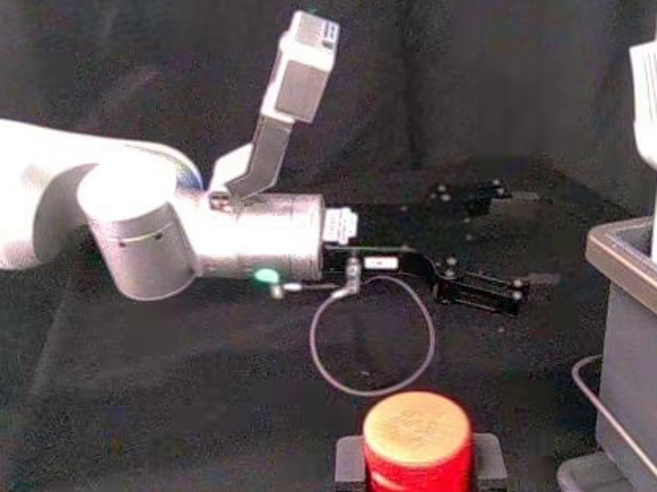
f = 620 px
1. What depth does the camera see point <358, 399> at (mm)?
approx. 440 mm
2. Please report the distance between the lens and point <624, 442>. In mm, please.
approx. 288 mm
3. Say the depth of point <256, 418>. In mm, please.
approx. 435 mm
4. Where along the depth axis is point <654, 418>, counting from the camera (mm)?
approx. 268 mm
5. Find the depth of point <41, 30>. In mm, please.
approx. 716 mm
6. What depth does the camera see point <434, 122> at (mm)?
approx. 838 mm
